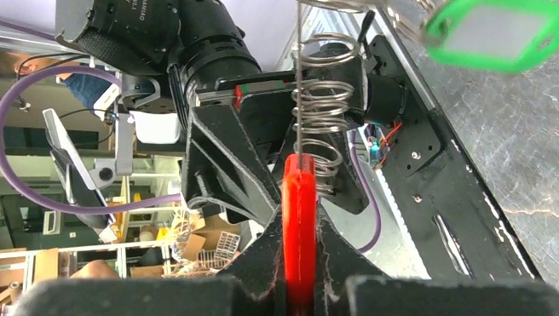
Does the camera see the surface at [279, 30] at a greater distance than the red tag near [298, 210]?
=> Yes
